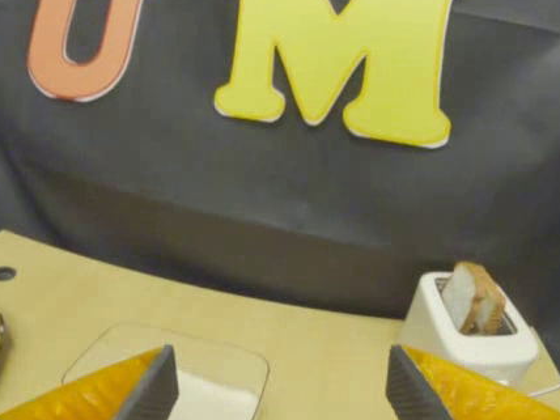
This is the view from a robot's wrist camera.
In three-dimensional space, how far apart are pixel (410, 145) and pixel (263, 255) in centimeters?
31.3 cm.
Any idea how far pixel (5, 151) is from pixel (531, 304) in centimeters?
116.4 cm.
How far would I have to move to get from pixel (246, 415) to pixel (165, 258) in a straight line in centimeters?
41.8 cm.
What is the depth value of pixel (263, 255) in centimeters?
71.6 cm.
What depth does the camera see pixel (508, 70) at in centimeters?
49.5 cm.
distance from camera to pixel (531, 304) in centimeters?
62.9 cm.
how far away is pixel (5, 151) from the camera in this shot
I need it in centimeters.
87.5 cm.
